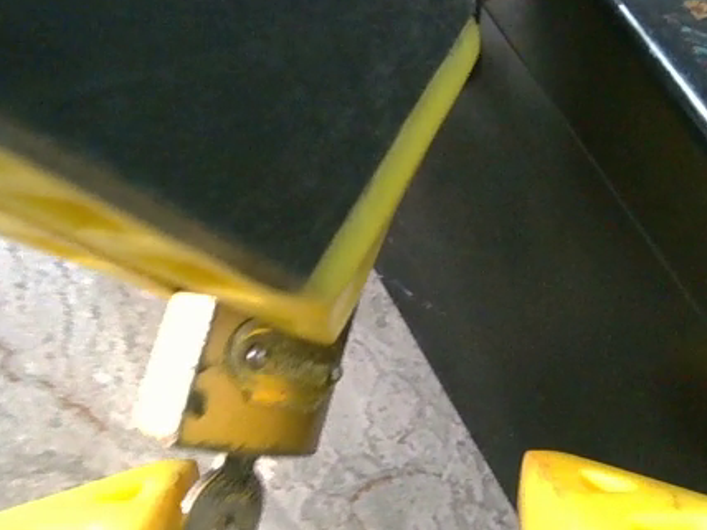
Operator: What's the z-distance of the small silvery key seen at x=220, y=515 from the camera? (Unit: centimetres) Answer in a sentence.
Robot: In camera coordinates, the small silvery key seen at x=220, y=515 has a depth of 8.2 cm.
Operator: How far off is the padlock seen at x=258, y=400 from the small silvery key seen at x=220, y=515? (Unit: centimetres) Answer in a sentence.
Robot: The vector from the small silvery key seen at x=220, y=515 to the padlock seen at x=258, y=400 has a length of 1.7 cm.
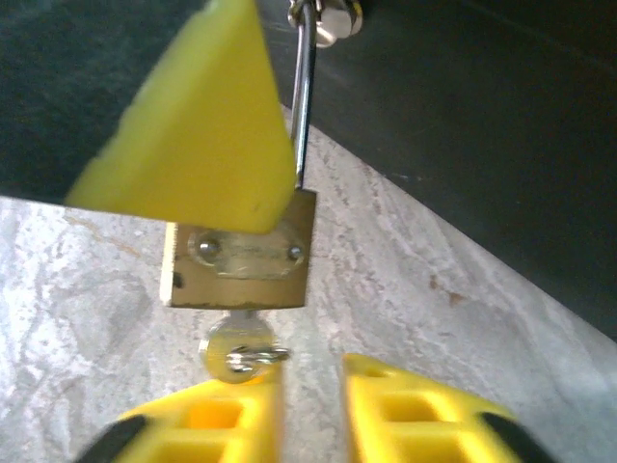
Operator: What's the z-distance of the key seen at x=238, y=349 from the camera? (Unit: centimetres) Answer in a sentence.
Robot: In camera coordinates, the key seen at x=238, y=349 has a depth of 7.8 cm.
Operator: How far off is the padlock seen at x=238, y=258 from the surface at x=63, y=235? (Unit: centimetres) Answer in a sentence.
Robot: The vector from the surface at x=63, y=235 to the padlock seen at x=238, y=258 has a length of 10.4 cm.
